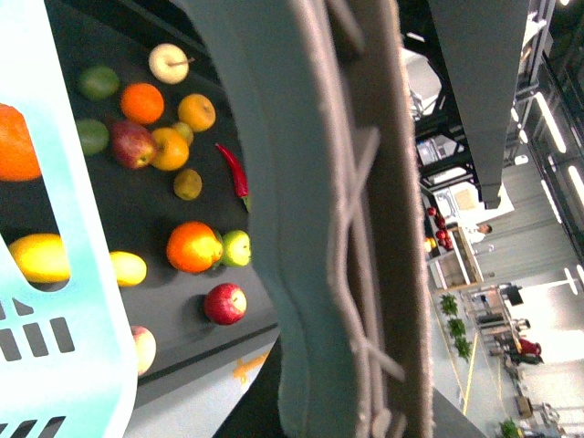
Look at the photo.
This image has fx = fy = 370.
Ranking the spot at pixel [261, 380] and the lemon near [128, 268] by depth, the farther comes out as the lemon near [128, 268].
The scene depth at the spot at pixel [97, 96] is 59 cm.
The distance from the camera to the spot at pixel [175, 261] exceeds that to the spot at pixel [45, 100] by 44 cm.
From the lens, the spot at pixel [160, 82] is about 76 cm away.
Relative to the camera, the spot at pixel [185, 309] sits at a depth of 64 cm.
The z-distance from the camera to the spot at pixel [183, 243] is 61 cm.
